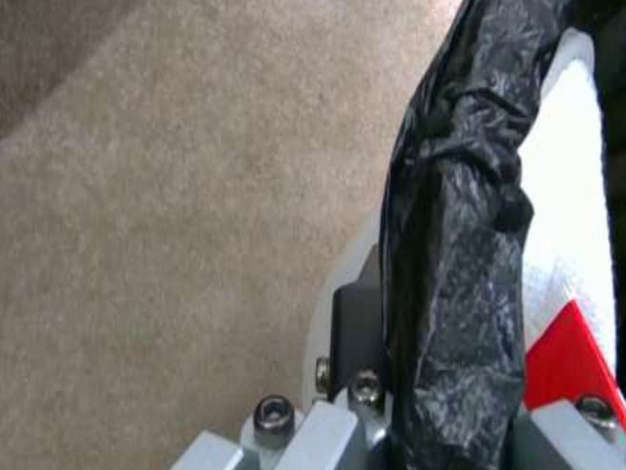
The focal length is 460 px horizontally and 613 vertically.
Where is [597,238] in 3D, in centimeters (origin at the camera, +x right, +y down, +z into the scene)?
(9.4, 0.1, 14.6)

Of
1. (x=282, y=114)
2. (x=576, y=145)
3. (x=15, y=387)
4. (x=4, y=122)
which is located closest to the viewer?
(x=576, y=145)

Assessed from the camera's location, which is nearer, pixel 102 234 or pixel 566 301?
pixel 566 301

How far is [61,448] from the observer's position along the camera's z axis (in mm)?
350

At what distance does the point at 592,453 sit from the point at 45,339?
1.280ft

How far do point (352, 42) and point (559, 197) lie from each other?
471 millimetres

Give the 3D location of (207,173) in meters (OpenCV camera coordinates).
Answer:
(-0.099, -0.043, 0.458)

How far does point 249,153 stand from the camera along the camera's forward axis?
1.579 feet

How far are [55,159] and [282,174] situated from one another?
0.650ft

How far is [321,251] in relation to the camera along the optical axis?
47.8 centimetres

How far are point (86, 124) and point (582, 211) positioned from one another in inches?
16.10

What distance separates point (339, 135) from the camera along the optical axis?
1.739ft

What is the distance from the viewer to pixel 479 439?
8.1 centimetres

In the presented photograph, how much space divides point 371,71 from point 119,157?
30.0cm

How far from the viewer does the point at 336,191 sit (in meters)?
0.506

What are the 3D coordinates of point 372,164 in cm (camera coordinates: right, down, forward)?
(6.9, -6.0, 53.7)

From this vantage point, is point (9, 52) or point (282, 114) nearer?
point (9, 52)

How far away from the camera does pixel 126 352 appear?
0.385 meters

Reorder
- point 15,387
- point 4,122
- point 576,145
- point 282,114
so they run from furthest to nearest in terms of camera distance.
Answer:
1. point 282,114
2. point 4,122
3. point 15,387
4. point 576,145

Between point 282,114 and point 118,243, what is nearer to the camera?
point 118,243

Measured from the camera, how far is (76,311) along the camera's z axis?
38.2cm

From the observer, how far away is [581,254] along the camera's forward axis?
0.145 m

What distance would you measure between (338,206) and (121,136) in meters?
0.212
